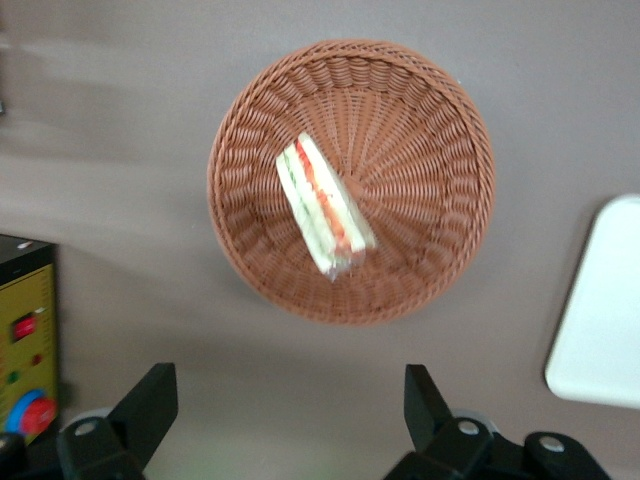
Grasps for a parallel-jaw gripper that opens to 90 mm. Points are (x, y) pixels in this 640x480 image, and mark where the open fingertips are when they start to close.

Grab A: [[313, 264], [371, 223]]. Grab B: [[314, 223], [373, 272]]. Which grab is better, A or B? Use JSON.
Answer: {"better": "A", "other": "slips"}

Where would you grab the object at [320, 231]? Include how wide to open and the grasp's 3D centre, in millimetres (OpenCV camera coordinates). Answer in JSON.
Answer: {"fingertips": [[305, 259], [366, 206]], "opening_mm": 76, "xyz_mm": [12, -11, 362]}

